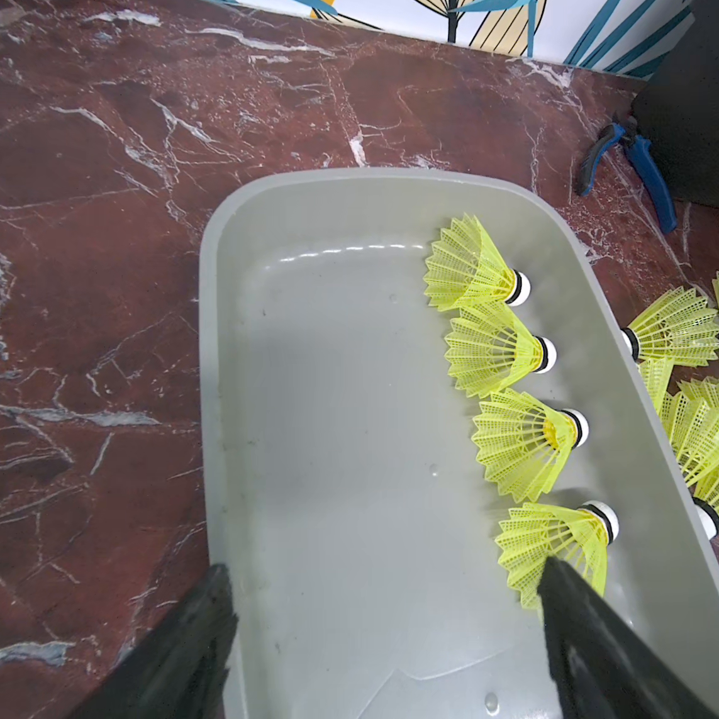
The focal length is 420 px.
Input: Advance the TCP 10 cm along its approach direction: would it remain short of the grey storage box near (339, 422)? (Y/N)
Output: Y
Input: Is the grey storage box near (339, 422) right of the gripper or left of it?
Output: Left
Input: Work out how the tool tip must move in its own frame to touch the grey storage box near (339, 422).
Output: Left by 3.0 cm, down by 7.8 cm and forward by 15.6 cm
